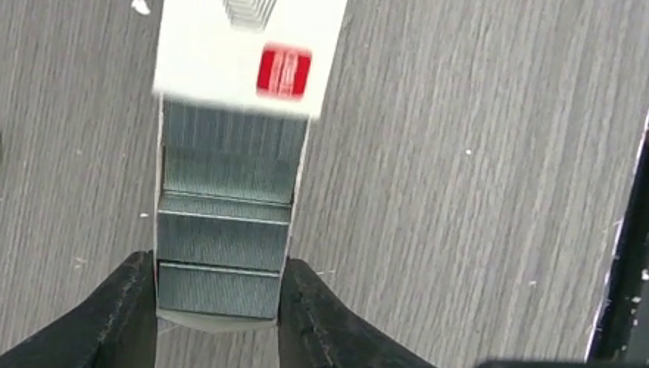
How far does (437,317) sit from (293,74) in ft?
0.51

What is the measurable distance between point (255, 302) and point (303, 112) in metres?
0.04

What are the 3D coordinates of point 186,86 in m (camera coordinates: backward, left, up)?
(-0.112, 0.025, 0.018)

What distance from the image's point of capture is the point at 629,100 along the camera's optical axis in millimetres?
244

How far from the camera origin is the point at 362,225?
24.4 cm

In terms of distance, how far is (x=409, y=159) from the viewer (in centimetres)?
24.3

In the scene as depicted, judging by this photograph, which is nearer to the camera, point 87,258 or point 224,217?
point 224,217

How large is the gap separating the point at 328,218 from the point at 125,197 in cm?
7.9

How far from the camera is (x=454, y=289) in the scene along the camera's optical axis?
24.5 cm

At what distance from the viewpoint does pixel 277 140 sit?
0.392 ft

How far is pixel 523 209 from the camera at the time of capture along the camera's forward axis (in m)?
0.24

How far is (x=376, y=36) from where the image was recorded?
0.24m

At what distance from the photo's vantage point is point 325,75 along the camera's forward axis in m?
0.12

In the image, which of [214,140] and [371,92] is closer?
[214,140]

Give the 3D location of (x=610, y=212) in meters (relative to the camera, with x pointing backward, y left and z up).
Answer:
(-0.245, -0.101, -0.010)

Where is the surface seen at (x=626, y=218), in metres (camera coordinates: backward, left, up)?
(-0.247, -0.107, -0.013)

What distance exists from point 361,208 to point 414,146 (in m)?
0.03

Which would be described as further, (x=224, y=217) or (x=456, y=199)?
(x=456, y=199)

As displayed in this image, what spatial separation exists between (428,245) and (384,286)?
0.073 feet

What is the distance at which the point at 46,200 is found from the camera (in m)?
0.24

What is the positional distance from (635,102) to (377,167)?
0.303 ft
